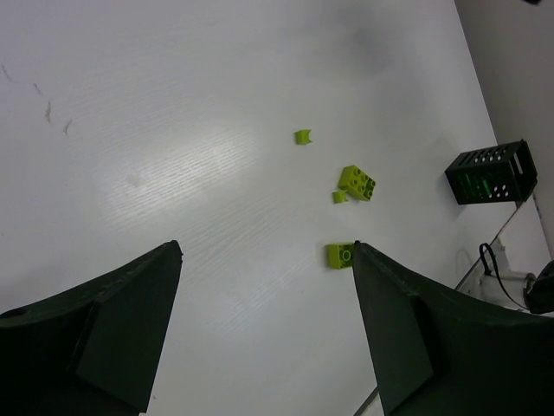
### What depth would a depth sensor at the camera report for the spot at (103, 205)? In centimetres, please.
30.5

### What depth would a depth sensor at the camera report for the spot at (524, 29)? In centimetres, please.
66.1

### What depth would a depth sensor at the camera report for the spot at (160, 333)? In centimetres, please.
12.6

